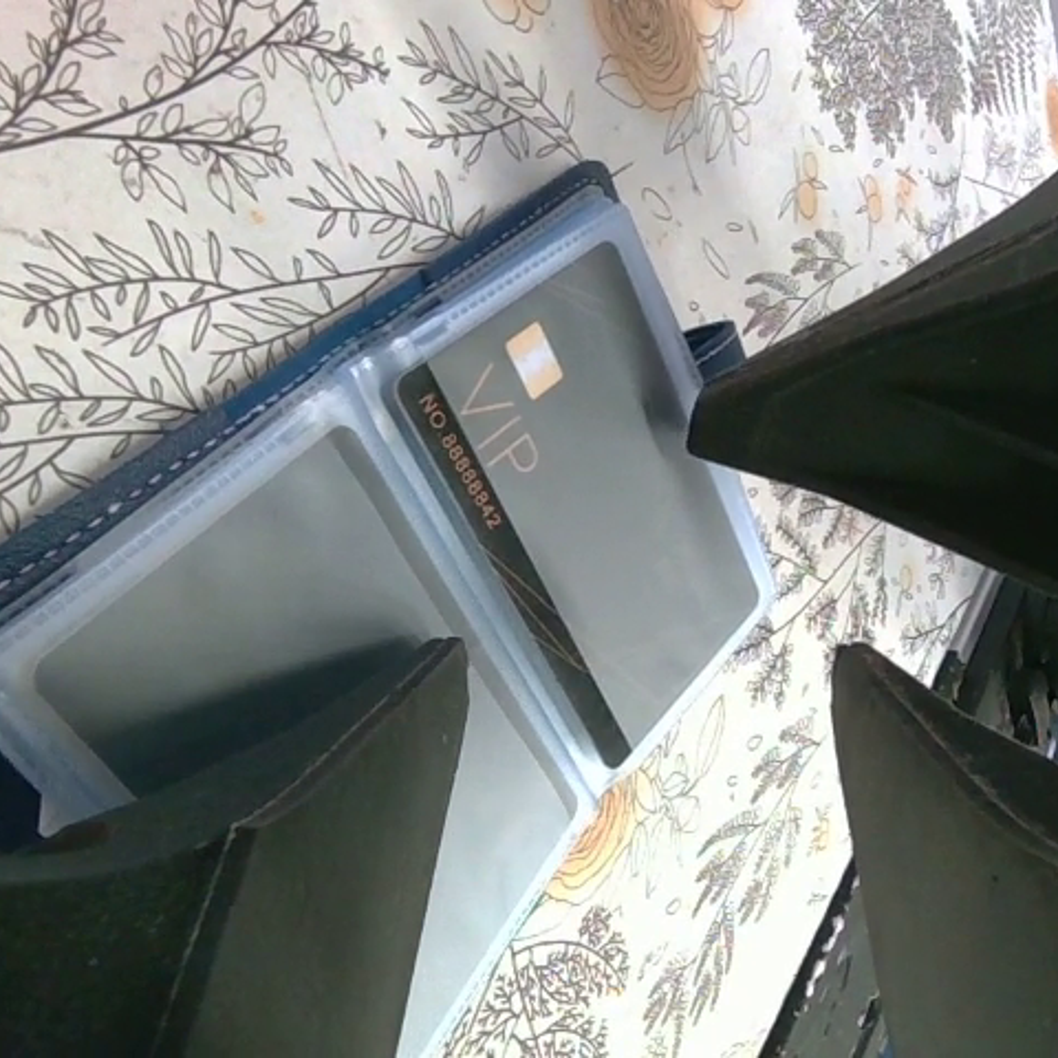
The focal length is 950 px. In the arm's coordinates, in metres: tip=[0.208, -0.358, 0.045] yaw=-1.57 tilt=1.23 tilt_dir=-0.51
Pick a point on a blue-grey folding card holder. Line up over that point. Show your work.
Blue-grey folding card holder: pixel (232, 574)
Where the gripper would land: (527, 654)
Offset right in the picture ≈ -0.053 m
Offset up in the picture ≈ 0.012 m
Picture right, in the arm's axes = (cos(yaw), sin(yaw)) = (cos(-1.57), sin(-1.57)) = (0.001, -1.000)
Picture up, in the arm's axes = (-sin(yaw), cos(yaw)) = (1.000, 0.001)
Move = offset right × picture right + offset up × picture up = -0.053 × (0.001, -1.000) + 0.012 × (1.000, 0.001) = (0.012, 0.053) m
New position = tip + move = (0.208, -0.358) + (0.012, 0.053) = (0.220, -0.305) m
Length of the move = √(0.012² + 0.053²) = 0.054 m
Lined up before the move (within 0.02 m)? 0.054 ≥ 0.02, so no
